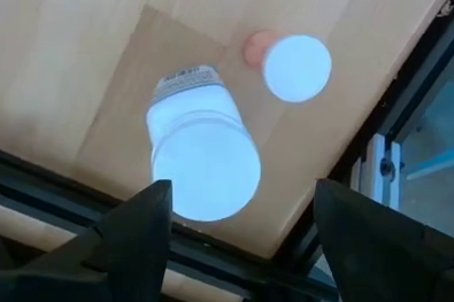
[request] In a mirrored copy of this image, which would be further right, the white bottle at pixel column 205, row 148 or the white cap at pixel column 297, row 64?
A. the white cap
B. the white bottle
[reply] B
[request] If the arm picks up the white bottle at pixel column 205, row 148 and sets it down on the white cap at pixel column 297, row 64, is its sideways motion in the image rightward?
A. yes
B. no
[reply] A
